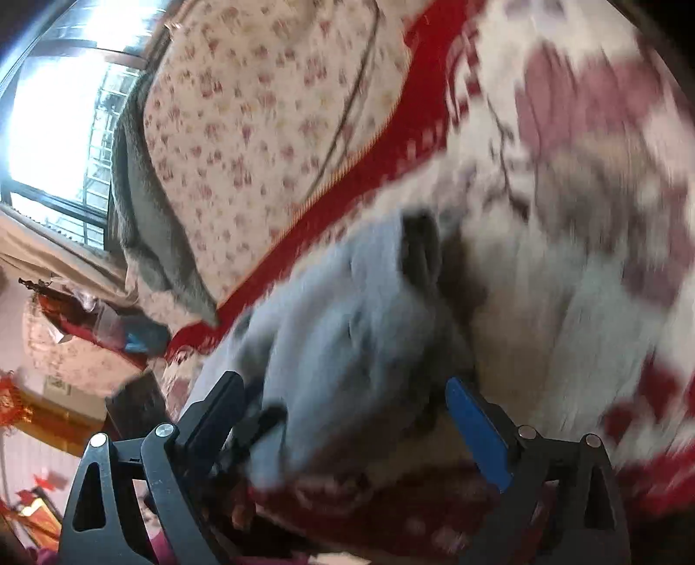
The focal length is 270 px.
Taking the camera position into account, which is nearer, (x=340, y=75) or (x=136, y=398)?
(x=136, y=398)

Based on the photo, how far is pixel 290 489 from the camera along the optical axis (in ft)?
0.77

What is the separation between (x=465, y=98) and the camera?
19.0 centimetres

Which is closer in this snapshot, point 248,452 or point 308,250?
point 248,452

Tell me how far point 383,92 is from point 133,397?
0.48 metres

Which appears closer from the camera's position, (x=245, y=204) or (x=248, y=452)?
(x=248, y=452)

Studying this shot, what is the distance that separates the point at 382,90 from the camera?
12.16 inches

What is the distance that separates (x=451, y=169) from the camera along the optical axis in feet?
0.78

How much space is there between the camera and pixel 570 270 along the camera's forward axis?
117mm

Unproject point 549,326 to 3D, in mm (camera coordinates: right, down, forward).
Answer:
(121, 16, 122)

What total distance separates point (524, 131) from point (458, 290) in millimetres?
136

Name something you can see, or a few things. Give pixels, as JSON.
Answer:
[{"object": "pants", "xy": [348, 330]}]

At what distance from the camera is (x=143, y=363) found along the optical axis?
1.09m

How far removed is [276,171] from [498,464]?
0.52 meters

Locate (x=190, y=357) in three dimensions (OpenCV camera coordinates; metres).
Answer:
(-0.530, 0.204, 0.791)

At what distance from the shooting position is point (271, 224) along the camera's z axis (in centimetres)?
51.8

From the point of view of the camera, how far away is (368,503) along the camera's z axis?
170mm

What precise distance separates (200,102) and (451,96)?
483 millimetres
